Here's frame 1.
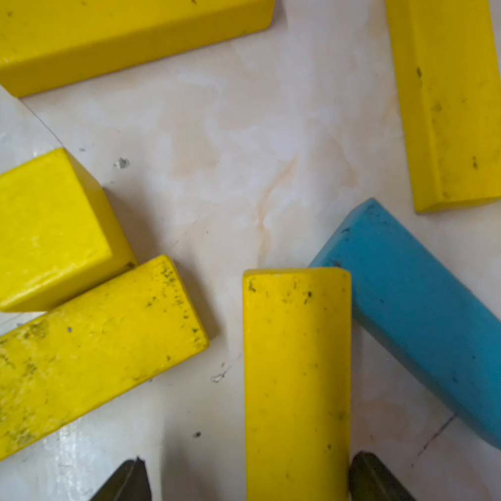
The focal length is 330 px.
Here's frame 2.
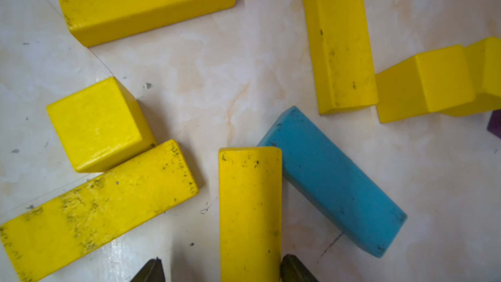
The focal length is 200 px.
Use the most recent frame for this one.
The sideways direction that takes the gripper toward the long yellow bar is right.
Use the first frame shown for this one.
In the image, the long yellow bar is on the right.
